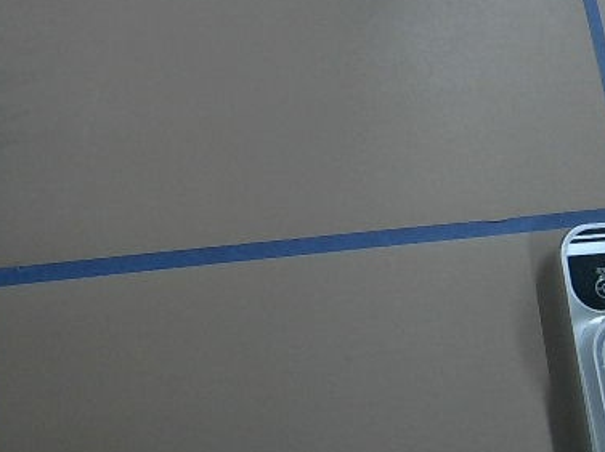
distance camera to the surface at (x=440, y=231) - 0.45 meters
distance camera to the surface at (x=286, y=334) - 0.42 meters
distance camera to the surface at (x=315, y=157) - 0.45 meters
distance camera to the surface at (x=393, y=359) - 0.43 meters
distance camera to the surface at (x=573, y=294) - 0.43 meters
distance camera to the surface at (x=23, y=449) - 0.40 meters
